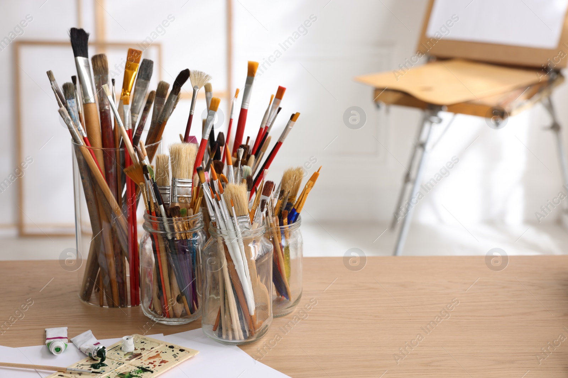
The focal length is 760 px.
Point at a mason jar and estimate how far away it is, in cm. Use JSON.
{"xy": [237, 286], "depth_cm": 80.0}
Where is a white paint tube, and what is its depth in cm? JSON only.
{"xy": [89, 345], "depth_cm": 80.9}
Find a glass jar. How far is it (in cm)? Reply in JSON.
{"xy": [105, 228], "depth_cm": 88.2}
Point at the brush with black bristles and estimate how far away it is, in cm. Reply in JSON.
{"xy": [87, 90], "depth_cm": 86.5}
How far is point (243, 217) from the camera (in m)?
0.797
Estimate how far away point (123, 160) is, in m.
0.875
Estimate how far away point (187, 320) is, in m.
0.871
